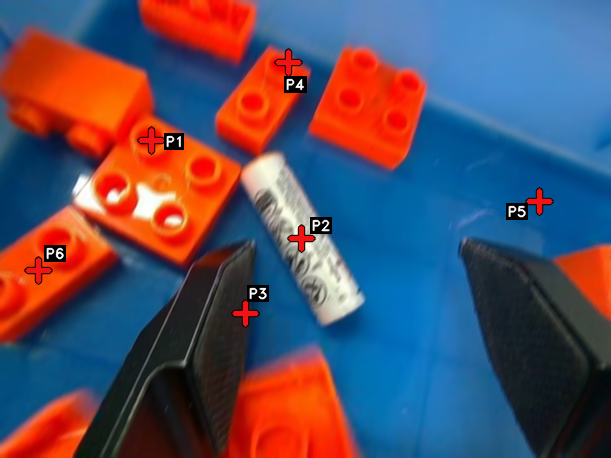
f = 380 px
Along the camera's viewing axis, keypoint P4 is 12.1 cm out.
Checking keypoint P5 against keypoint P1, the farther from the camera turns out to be keypoint P5.
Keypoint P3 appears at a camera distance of 9.4 cm.
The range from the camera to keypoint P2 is 10.5 cm.
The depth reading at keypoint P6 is 8.7 cm.
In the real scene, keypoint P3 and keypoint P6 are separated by 4.9 cm, point to point.
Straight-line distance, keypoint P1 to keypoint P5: 13.9 cm.
